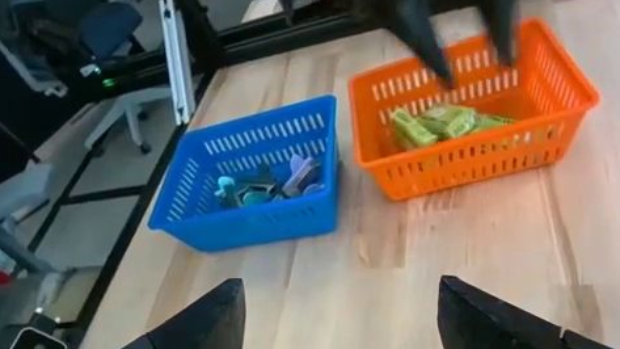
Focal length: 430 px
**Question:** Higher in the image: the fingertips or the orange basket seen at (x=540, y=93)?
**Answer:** The orange basket seen at (x=540, y=93) is higher in the image.

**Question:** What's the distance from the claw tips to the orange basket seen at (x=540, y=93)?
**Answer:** The orange basket seen at (x=540, y=93) is 295 millimeters away.

